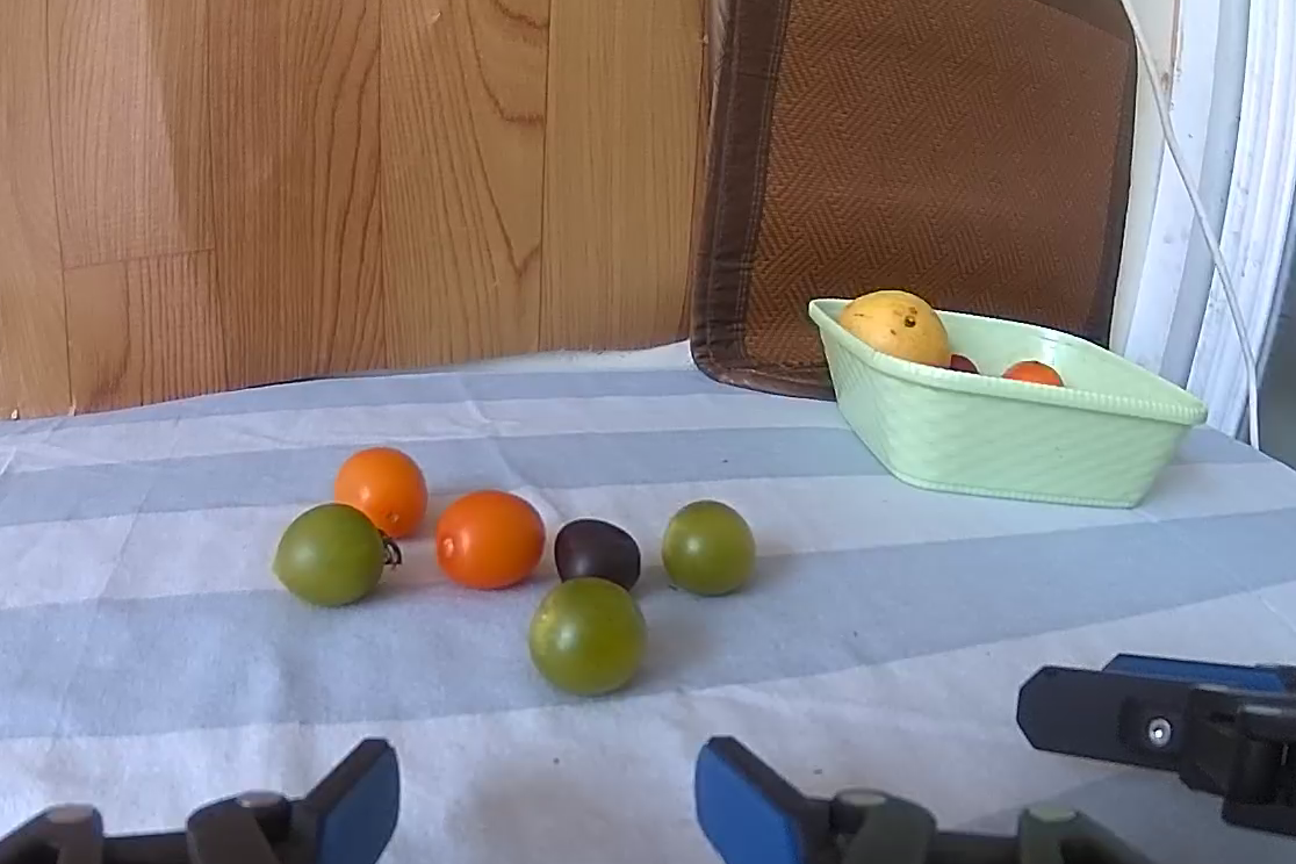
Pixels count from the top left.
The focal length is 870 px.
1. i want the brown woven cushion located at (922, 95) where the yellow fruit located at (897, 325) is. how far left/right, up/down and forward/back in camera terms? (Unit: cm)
left: 6.2 centimeters, down: 17.7 centimeters, back: 6.1 centimeters
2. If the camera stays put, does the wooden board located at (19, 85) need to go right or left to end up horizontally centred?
right
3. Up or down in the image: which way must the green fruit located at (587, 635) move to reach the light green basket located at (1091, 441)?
up
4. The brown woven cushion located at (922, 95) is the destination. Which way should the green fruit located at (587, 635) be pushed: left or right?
right
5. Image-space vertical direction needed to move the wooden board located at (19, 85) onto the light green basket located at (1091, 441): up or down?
down
